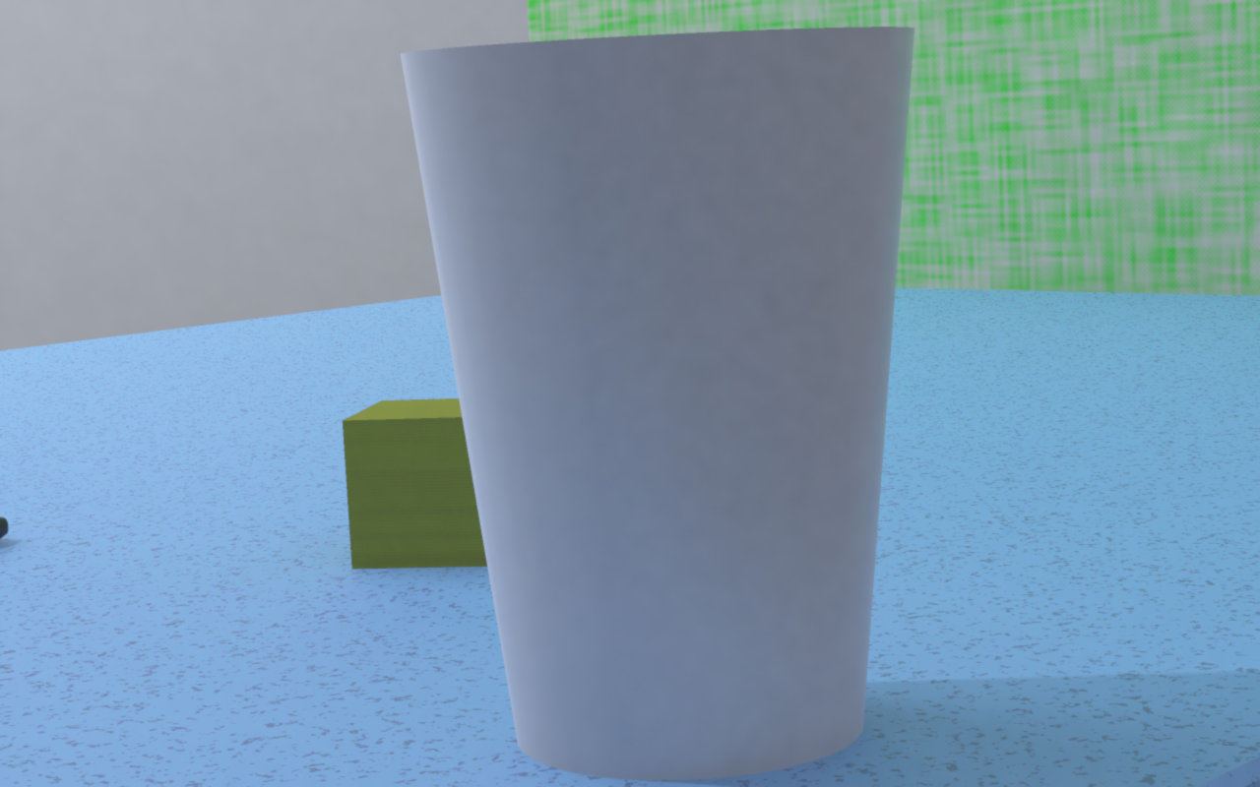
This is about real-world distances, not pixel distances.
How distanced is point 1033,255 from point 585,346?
2.565ft

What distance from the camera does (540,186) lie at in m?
0.311

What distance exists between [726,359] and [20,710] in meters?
0.146

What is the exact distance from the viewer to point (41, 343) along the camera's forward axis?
3016 mm

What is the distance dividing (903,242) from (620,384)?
819 millimetres

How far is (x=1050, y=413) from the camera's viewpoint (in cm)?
67.1

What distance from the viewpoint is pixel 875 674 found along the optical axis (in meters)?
0.381

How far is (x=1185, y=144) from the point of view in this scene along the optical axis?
3.314ft

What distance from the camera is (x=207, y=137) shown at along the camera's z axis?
2992mm

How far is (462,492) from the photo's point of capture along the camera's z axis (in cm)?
48.5

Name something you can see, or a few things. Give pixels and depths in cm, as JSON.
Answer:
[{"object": "cup", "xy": [673, 377], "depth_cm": 31.3}]

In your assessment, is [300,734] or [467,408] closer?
[467,408]

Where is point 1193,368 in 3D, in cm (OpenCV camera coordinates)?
(18.4, -0.8, 75.8)

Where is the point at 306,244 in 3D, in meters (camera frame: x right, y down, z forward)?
(-0.418, -0.193, 3.013)

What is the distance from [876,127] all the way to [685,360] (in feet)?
0.140

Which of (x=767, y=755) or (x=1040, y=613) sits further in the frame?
(x=1040, y=613)

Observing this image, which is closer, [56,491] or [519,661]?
[519,661]

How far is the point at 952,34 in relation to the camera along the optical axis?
1086 millimetres
